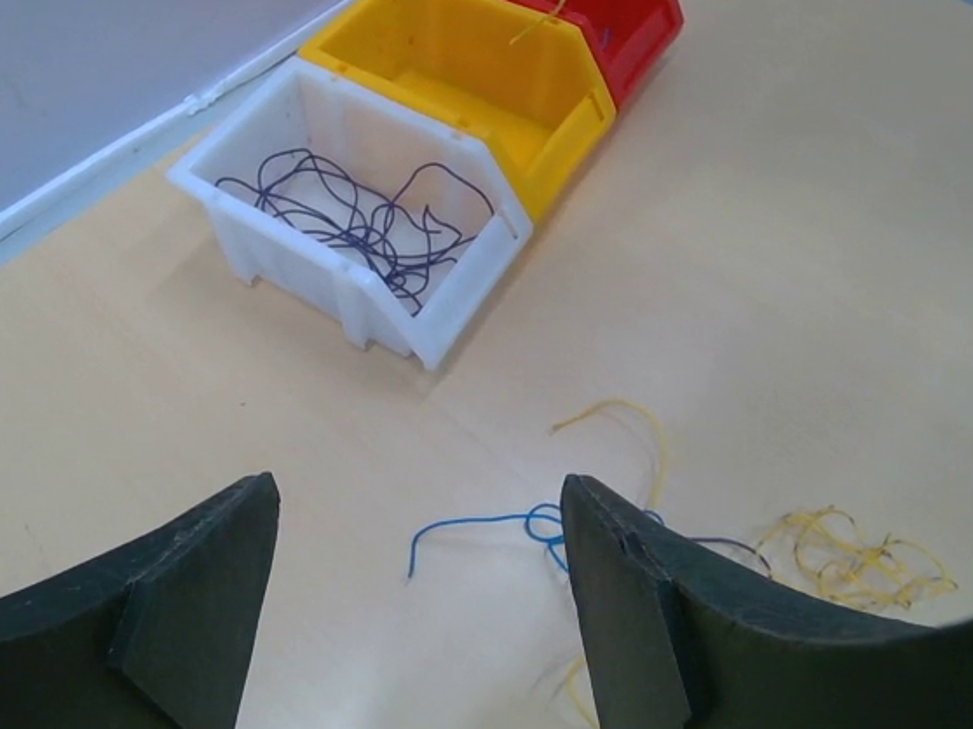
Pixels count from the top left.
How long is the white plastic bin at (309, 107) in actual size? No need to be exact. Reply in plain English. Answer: It measures roughly 18 centimeters.
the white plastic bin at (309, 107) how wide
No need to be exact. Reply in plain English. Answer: Just about 13 centimeters.
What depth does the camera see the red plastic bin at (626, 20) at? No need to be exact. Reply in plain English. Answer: 53 centimeters from the camera.
